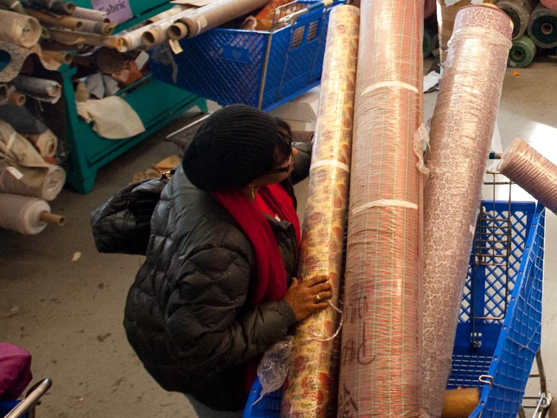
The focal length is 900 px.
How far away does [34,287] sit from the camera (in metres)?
3.86

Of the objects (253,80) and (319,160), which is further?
(253,80)

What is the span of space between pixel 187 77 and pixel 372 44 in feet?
6.72

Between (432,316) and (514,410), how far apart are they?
272 mm

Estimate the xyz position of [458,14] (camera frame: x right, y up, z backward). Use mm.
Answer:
(495, 533, -2412)

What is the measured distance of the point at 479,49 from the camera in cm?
229

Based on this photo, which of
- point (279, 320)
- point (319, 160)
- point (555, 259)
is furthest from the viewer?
point (555, 259)

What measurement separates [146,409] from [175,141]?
7.02 feet

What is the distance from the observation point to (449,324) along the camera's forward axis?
80.4 inches

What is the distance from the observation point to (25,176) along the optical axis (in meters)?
3.96

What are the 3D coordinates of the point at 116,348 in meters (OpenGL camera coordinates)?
(-0.59, -0.51, -3.39)

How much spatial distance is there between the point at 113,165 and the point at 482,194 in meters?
2.91

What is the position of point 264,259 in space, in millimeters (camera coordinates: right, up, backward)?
(-26, -104, -1895)

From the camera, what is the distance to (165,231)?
194 cm

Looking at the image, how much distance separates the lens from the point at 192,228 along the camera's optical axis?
73.1 inches

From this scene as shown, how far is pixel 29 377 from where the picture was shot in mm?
1875

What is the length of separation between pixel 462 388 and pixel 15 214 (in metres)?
2.31

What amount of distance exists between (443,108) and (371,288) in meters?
0.57

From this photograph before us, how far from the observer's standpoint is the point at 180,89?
4.88 metres

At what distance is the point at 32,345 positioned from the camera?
347cm

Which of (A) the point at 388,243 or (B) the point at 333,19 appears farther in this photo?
(B) the point at 333,19

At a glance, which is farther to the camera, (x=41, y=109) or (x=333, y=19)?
(x=41, y=109)

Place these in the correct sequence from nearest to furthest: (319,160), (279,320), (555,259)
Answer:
(279,320) → (319,160) → (555,259)
